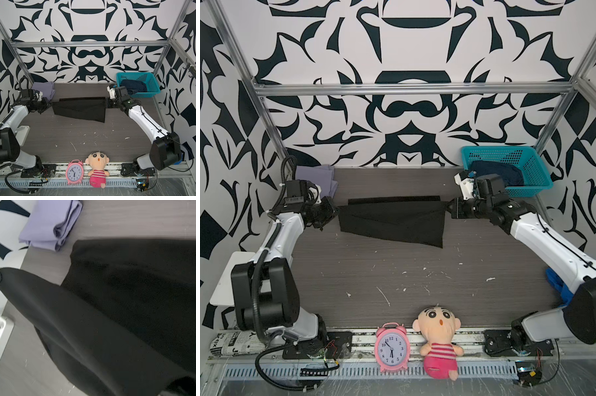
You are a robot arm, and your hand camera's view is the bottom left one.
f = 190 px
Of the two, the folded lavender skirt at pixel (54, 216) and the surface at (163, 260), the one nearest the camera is the surface at (163, 260).
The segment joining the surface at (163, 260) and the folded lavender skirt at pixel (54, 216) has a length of 15.5 inches.
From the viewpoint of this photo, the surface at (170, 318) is 11.9 inches away.
